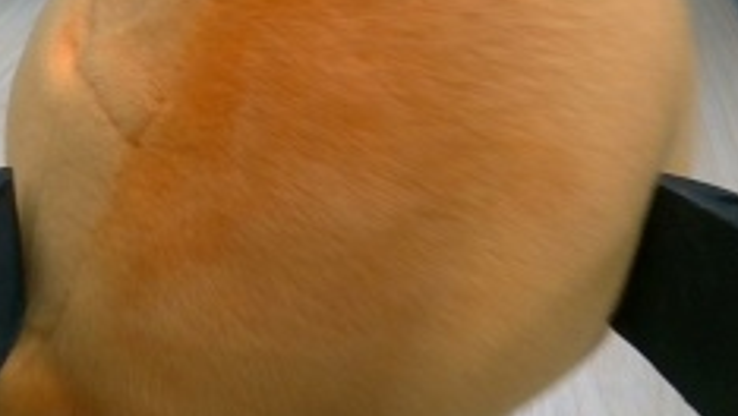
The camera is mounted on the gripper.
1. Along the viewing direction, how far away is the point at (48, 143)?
about 7.9 cm
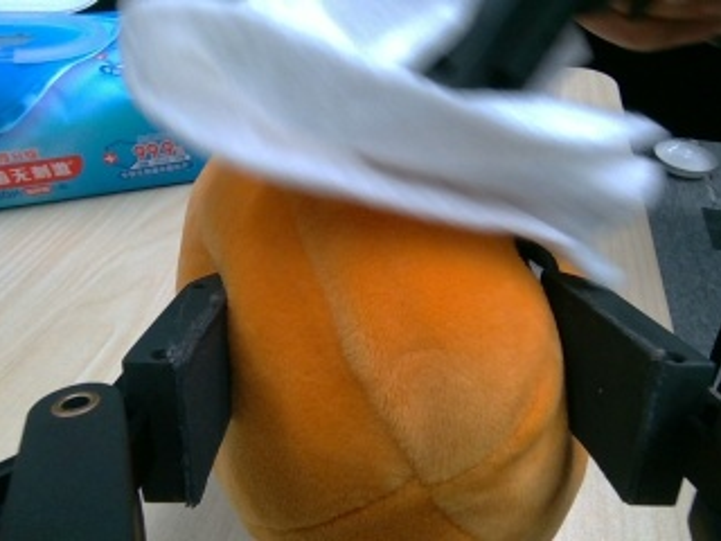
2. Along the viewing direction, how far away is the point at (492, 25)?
about 7.6 cm
